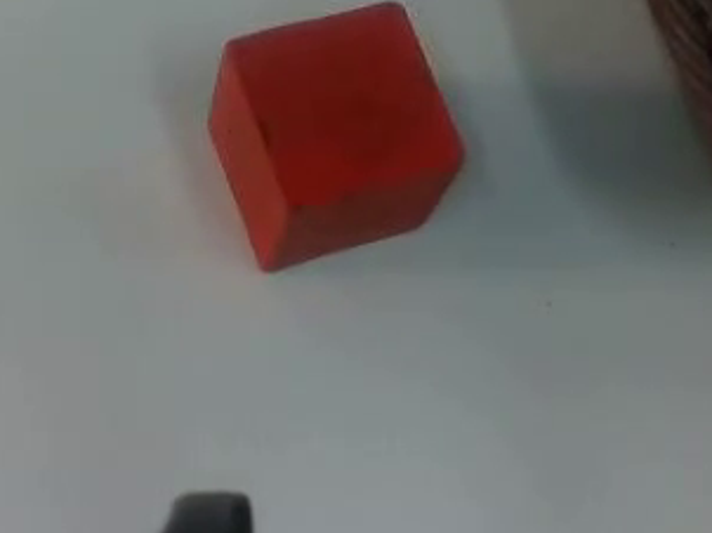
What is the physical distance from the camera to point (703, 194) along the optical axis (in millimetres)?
429

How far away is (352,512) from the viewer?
37.6 centimetres

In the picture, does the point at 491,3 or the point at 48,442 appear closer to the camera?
the point at 48,442

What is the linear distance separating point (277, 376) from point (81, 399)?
0.052 meters

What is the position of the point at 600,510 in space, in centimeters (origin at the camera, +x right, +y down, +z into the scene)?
(6.4, 6.4, 38.9)

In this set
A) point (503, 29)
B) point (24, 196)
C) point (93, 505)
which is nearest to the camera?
point (93, 505)

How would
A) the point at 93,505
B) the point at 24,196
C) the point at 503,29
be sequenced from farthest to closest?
1. the point at 503,29
2. the point at 24,196
3. the point at 93,505

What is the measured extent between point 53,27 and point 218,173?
65mm

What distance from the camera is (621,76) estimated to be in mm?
438

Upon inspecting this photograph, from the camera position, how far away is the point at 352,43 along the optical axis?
1.207 ft

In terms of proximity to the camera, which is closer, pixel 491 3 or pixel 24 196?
pixel 24 196

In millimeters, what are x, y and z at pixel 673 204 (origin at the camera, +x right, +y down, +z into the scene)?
(92, -18, 426)

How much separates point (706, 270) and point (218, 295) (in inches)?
5.55

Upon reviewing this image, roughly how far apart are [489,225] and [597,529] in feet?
0.288

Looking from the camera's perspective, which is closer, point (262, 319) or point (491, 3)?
point (262, 319)

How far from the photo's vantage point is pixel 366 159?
14.06 inches

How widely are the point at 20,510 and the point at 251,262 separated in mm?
89

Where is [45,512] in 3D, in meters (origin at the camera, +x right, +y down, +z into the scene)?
(-0.077, 0.061, 0.361)

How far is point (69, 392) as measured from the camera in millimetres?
373

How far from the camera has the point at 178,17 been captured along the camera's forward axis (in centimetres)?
41.7

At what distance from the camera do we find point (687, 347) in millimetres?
410

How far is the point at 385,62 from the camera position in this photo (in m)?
0.368
